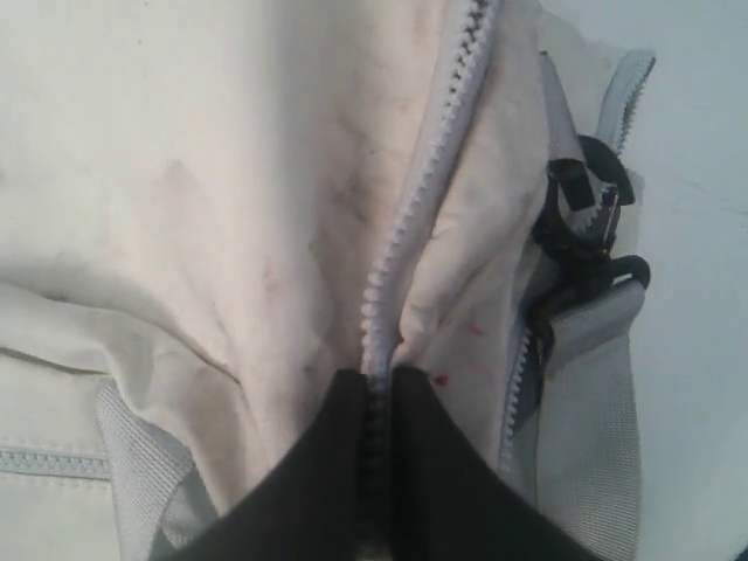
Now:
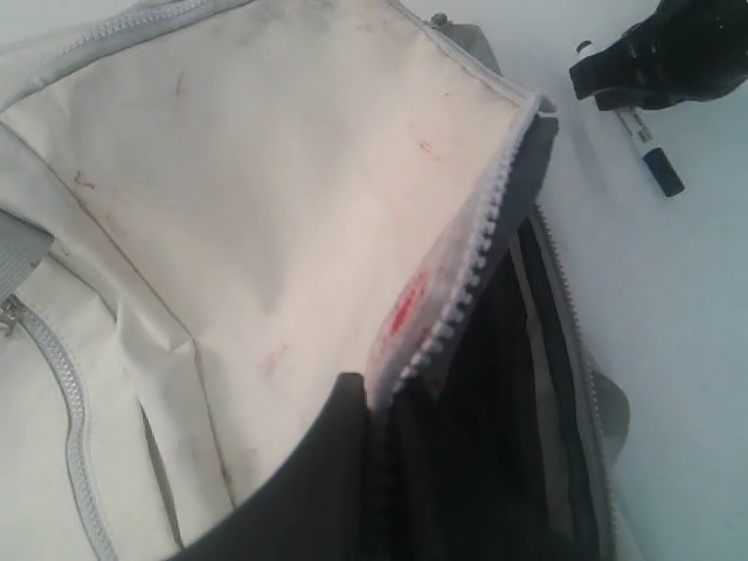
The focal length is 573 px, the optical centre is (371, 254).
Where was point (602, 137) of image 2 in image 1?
out of view
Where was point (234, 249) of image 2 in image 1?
out of view
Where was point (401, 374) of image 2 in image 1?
moved
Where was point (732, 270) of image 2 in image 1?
out of view
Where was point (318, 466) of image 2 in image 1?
on the gripper
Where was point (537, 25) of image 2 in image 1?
out of view
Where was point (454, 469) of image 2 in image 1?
on the gripper
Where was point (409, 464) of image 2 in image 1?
on the gripper
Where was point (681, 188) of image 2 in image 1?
out of view
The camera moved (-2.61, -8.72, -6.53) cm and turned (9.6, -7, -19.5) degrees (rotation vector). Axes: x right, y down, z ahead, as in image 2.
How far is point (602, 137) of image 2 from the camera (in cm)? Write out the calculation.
In image 1: out of view, so can't triangulate
Estimated depth: about 46.4 cm
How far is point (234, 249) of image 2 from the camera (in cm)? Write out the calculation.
In image 1: out of view, so can't triangulate
Estimated depth: about 30.7 cm
